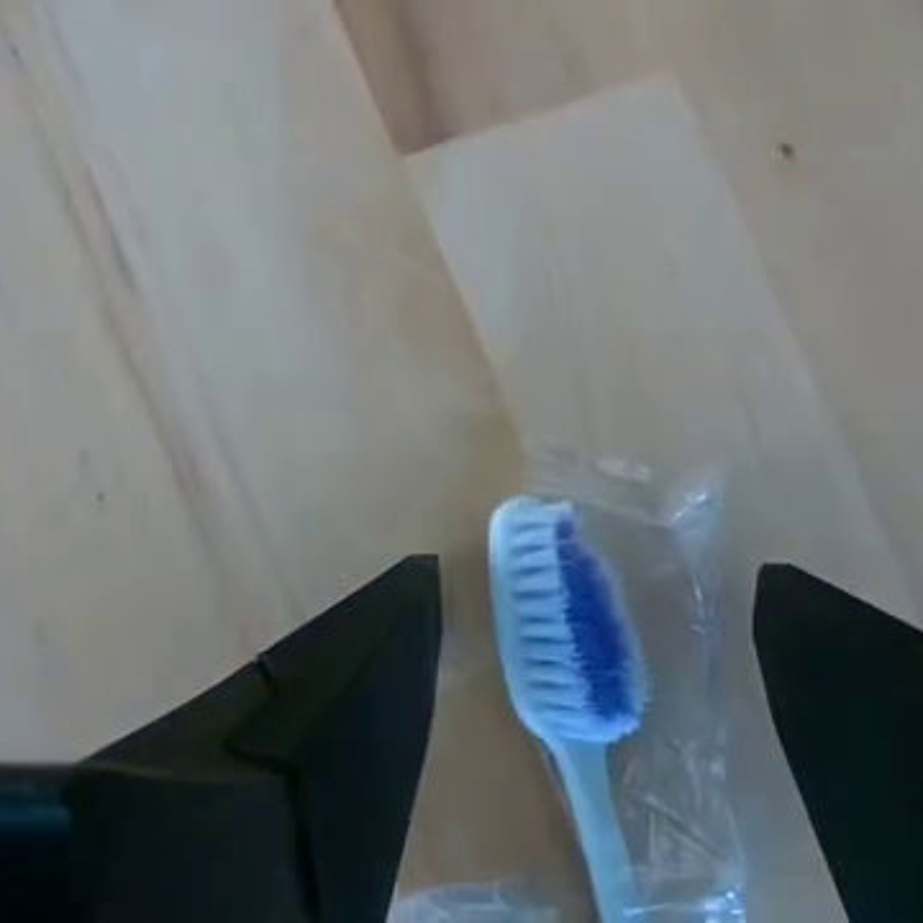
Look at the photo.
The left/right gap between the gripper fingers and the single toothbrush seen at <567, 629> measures 5mm left.
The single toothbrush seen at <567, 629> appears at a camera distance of 109mm.
